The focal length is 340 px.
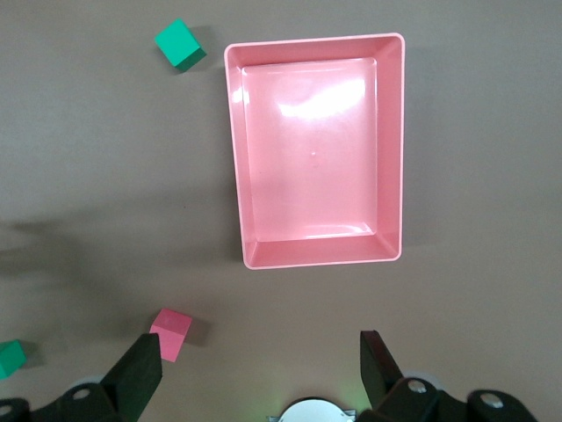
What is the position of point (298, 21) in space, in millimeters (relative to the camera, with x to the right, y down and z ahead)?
(24, -300, 531)

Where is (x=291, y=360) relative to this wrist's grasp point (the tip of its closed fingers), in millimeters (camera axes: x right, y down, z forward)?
(29, 237, 517)

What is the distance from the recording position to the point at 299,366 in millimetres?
684

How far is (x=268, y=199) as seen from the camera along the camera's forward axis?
1.967 ft

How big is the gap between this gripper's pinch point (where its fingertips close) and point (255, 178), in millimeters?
444

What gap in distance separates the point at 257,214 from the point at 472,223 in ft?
1.27

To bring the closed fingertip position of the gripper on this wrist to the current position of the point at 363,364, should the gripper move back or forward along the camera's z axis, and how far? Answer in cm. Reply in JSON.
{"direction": "back", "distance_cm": 1.9}

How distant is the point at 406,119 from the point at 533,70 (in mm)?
214

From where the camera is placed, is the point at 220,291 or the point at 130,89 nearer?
the point at 130,89

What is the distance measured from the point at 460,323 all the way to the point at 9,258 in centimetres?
86.9

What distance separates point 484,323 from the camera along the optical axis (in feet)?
2.16

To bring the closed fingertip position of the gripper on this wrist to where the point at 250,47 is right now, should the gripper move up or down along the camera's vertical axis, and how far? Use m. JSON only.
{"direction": "up", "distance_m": 0.283}

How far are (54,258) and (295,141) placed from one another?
496mm

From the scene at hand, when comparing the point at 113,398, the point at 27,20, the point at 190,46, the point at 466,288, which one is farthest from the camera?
the point at 466,288

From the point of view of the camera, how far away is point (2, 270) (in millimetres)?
634

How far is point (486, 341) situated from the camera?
0.67 m

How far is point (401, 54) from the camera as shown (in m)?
0.45

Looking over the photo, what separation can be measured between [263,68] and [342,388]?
0.63 meters

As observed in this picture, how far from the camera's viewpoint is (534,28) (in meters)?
0.53

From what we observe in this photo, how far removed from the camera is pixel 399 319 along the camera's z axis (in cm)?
65.7

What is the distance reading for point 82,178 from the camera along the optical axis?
1.943ft

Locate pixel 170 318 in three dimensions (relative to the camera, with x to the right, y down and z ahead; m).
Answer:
(-0.210, 0.199, 0.633)

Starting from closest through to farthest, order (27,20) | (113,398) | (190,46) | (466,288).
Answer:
1. (113,398)
2. (190,46)
3. (27,20)
4. (466,288)

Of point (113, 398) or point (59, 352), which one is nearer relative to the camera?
point (113, 398)

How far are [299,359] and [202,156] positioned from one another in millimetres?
438

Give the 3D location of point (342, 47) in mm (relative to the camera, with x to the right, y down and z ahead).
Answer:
(84, -237, 484)

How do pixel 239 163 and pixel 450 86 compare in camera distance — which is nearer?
pixel 239 163
